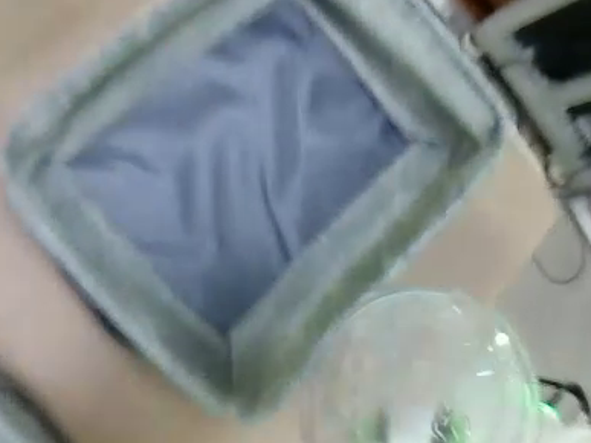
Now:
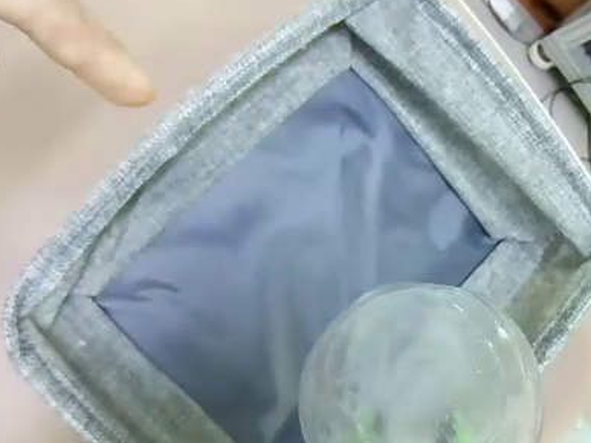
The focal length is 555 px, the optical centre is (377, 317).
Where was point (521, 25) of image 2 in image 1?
[454, 15]
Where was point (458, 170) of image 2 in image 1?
[376, 81]
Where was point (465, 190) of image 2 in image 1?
[381, 98]
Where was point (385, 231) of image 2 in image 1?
[312, 126]
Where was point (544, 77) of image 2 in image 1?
[475, 64]
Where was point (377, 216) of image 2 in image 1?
[306, 113]
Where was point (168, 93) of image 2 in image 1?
[138, 10]
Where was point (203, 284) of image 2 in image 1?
[158, 159]
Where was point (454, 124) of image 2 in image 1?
[371, 39]
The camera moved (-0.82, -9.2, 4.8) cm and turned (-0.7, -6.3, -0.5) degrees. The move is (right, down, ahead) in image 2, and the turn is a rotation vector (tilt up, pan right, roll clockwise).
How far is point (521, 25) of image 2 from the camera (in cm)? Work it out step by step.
Same point in image 1: (454, 15)
Lens distortion: too large to triangulate
Estimated depth ≈ 138.6 cm
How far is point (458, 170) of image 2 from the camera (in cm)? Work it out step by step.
Same point in image 1: (376, 81)
Lens distortion: too large to triangulate
Estimated depth ≈ 35.1 cm
